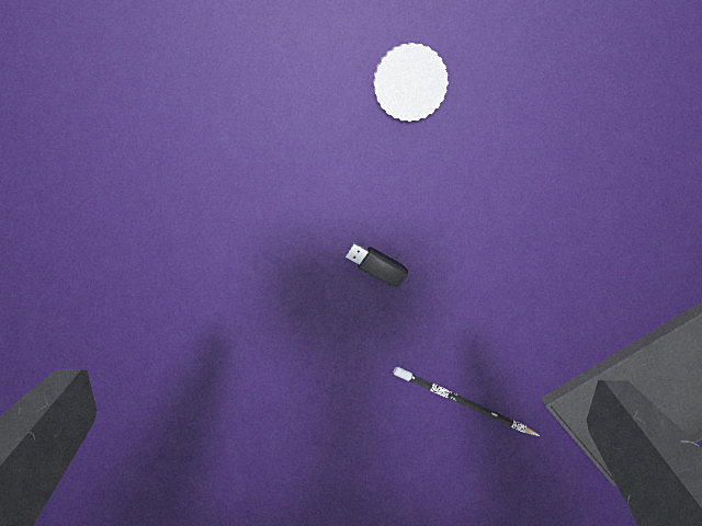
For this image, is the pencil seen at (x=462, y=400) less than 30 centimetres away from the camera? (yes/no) no
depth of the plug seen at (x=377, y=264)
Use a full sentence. From the viewpoint of this photo, the plug seen at (x=377, y=264) is 36.6 centimetres away.
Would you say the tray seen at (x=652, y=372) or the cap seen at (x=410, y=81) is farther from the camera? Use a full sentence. Between the tray seen at (x=652, y=372) and the cap seen at (x=410, y=81), the one lying at greater depth is the tray.
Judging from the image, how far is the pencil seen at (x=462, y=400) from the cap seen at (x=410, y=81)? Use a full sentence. The cap seen at (x=410, y=81) lies at a distance from the pencil seen at (x=462, y=400) of about 25.8 centimetres.
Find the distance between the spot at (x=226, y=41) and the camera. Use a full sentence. The spot at (x=226, y=41) is at a depth of 31.2 centimetres.
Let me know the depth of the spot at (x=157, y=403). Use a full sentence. From where the picture was taken, the spot at (x=157, y=403) is about 42.7 centimetres away.
